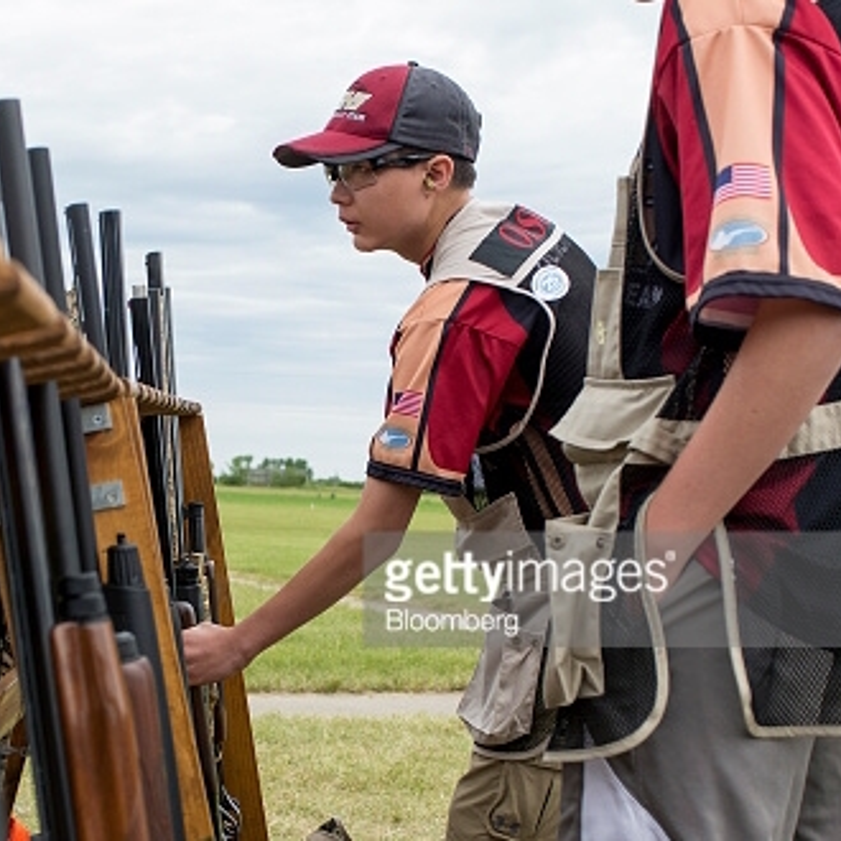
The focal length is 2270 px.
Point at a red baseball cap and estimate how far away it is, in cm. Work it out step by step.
Pixel: (393, 118)
Edge pixels: (273, 151), (472, 103)
Size in the image = √((472 − 273)² + (151 − 103)²) = 205 px
Actual size ≈ 25.0 cm
Depth = focal length × actual size ÷ size in the image = 2270 × 25.0 ÷ 205 = 276.8 cm
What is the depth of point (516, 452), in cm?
260.9
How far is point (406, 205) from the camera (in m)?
2.77
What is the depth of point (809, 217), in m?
1.88
